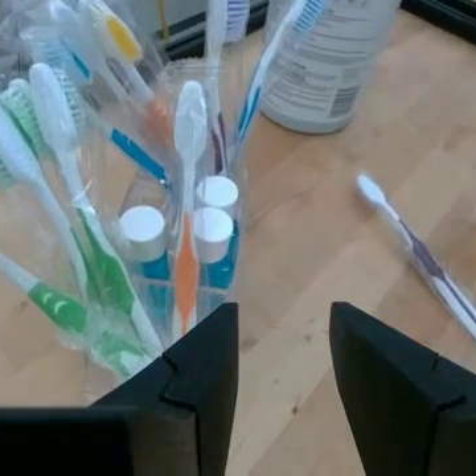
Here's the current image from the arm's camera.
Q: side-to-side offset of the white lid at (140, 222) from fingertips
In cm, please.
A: left: 6.1 cm
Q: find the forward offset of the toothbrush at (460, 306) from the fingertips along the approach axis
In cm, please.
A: about 18.2 cm
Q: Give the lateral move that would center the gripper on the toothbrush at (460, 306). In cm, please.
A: right: 14.9 cm
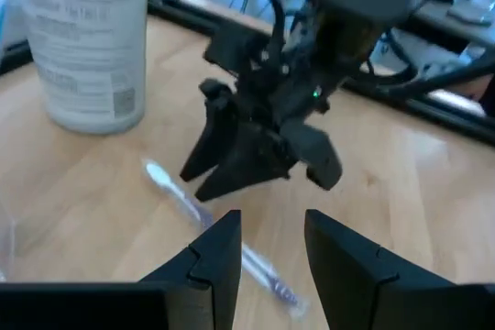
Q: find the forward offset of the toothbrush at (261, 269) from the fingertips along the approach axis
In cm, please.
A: about 11.1 cm
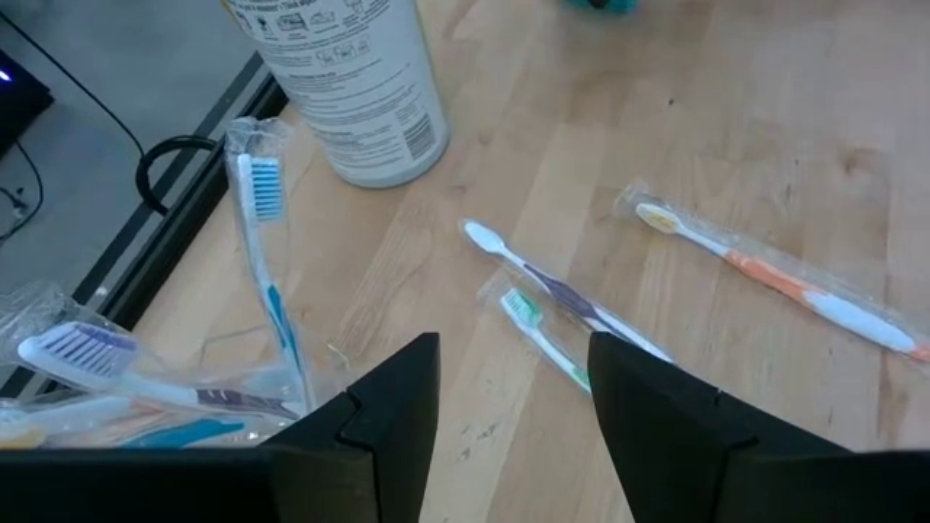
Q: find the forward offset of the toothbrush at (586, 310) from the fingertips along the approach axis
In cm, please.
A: about 17.9 cm
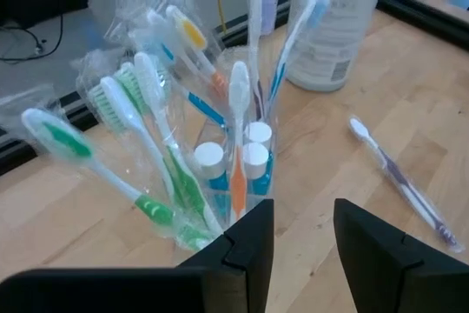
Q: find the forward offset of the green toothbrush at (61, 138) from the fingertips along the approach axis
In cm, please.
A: about 1.2 cm
